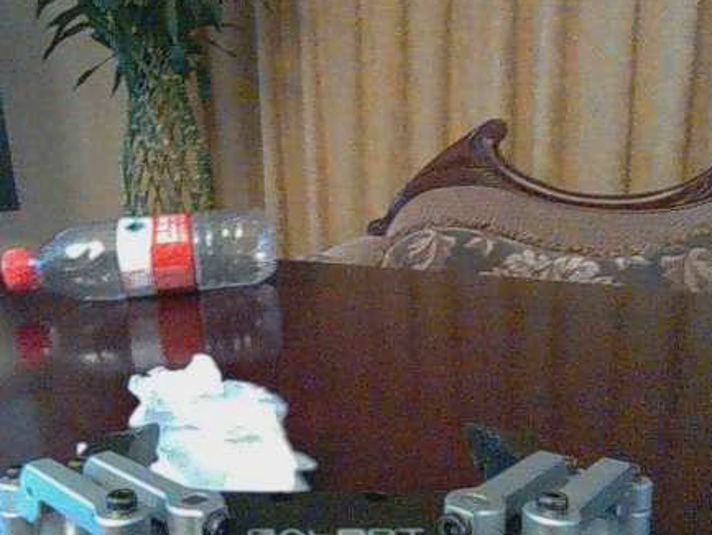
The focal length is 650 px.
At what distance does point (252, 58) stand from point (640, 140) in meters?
1.424

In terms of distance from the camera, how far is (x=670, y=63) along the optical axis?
1.919 meters

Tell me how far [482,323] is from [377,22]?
2105 mm

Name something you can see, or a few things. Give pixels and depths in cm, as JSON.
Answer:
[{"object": "red label", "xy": [158, 251], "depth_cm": 46.8}]

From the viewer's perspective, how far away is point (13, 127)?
2397mm

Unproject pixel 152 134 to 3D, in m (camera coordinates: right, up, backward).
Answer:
(-0.646, 0.422, -1.994)

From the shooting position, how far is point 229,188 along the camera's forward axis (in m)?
2.722

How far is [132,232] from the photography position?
47.0 centimetres

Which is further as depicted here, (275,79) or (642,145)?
(275,79)

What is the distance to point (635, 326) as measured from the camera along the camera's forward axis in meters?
0.372

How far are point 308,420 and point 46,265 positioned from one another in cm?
29.4

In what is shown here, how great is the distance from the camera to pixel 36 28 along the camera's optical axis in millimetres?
2446

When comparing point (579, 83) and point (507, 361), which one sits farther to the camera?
point (579, 83)

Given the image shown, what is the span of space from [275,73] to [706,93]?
144.1 centimetres

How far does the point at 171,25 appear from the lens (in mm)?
1765

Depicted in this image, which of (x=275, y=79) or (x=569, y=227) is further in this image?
(x=275, y=79)

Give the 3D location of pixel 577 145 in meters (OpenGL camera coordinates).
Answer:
(0.677, 0.374, -2.082)

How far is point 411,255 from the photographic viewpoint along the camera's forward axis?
1.504 m
